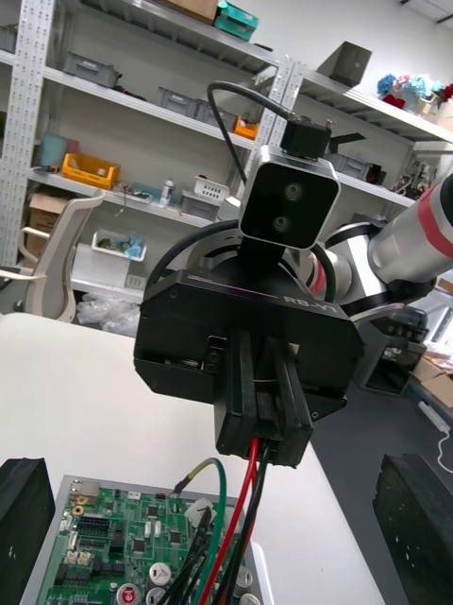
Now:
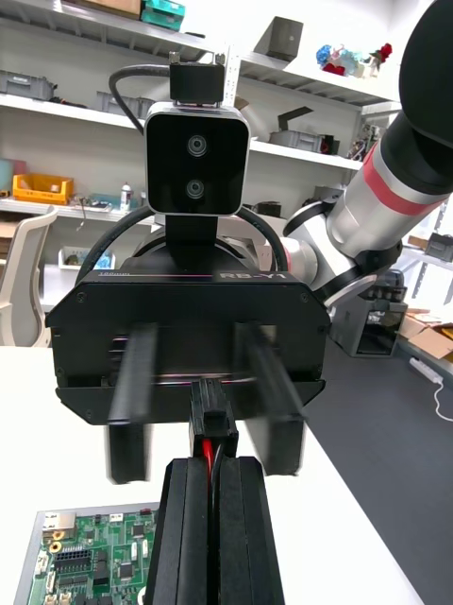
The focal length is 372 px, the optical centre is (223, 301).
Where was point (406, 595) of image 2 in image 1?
out of view
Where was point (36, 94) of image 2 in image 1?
[102, 80]
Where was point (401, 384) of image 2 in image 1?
[406, 424]
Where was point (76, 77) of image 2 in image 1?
[142, 70]
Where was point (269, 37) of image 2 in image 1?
[335, 60]
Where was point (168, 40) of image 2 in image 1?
[236, 48]
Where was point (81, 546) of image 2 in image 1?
[101, 515]
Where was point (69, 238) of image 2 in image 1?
[106, 222]
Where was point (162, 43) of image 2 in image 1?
[230, 50]
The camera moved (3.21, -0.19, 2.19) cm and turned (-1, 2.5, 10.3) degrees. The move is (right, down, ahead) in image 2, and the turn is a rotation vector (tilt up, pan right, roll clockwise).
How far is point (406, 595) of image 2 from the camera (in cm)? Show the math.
In image 1: out of view, so can't triangulate
Estimated depth ≈ 47.7 cm
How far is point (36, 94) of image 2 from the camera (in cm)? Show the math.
In image 1: (102, 80)
Lens distortion: small
With the camera's turn undone = (102, 80) rotated by (1, -2.5, -10.3) degrees = (43, 95)
Shift in x = 43 - 36 = 7 px, too small to triangulate
Estimated depth ≈ 213.0 cm
